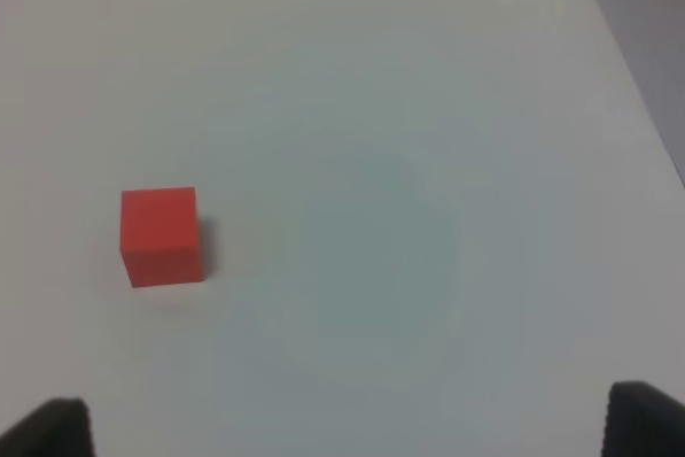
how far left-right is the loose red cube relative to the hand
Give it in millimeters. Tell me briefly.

Looks like 81 millimetres left.

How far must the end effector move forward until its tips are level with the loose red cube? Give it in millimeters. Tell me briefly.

252 millimetres.

